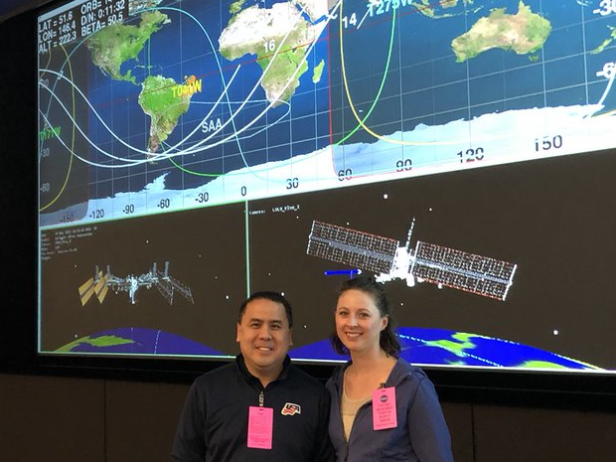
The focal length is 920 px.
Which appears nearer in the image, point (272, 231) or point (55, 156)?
point (272, 231)

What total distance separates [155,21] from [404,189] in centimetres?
165

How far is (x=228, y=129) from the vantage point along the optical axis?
3.81 metres

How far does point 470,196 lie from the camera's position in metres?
3.01

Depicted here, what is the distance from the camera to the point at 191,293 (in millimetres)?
3951

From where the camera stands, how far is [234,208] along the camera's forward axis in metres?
3.77

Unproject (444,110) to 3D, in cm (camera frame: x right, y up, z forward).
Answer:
(45, 40, 311)

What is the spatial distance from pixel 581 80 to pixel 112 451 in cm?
275

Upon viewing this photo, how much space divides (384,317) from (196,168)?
2142 mm

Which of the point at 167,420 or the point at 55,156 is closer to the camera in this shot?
the point at 167,420

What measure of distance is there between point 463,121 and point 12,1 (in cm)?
282

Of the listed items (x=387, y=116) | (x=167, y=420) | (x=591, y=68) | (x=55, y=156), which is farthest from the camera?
(x=55, y=156)

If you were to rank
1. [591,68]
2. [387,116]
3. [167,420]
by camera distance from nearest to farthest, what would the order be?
[591,68] < [387,116] < [167,420]

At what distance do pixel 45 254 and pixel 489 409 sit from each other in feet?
8.81

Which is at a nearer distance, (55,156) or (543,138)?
(543,138)

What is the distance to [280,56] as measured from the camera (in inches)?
143

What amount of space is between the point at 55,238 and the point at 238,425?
3.03 m

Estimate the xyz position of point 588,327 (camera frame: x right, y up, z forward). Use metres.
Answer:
(0.80, -0.28, 2.73)

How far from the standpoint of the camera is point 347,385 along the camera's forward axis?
2.00 metres

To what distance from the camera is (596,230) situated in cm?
274

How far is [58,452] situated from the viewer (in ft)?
15.2

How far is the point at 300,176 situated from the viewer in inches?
139

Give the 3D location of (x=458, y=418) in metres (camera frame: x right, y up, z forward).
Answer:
(0.48, -0.61, 3.04)
